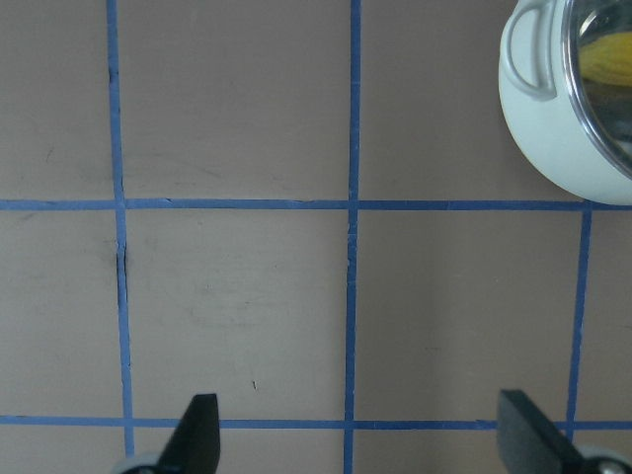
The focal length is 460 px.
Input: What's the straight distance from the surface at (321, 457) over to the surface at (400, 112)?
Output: 14.8 in
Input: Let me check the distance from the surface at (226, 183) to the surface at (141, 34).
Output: 6.6 in
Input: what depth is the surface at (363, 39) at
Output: 17.6 in
